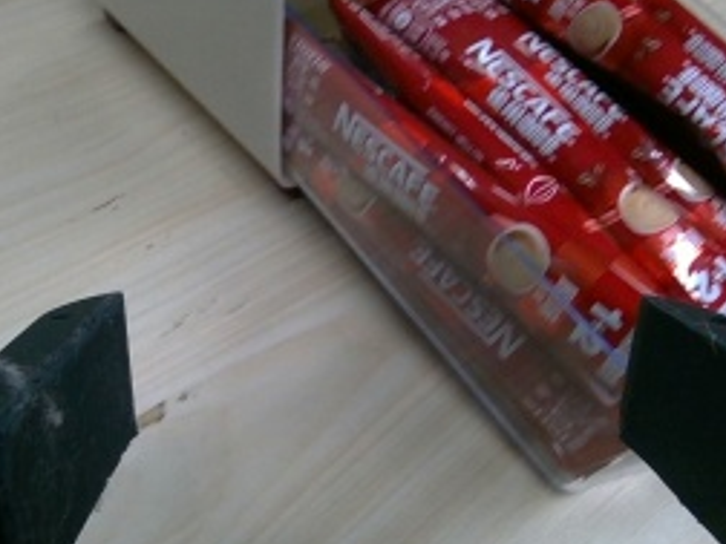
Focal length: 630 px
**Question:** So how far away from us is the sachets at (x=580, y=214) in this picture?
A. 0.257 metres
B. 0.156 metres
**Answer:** B

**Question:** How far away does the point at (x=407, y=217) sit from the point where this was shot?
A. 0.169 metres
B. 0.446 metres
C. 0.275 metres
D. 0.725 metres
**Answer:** A

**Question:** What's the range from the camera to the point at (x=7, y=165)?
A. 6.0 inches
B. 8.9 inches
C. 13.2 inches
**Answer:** B

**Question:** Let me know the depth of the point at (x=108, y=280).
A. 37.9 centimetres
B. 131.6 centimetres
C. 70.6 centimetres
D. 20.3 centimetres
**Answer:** D

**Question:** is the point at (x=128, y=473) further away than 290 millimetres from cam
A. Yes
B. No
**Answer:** B

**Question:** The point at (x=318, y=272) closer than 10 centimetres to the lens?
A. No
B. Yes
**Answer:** A

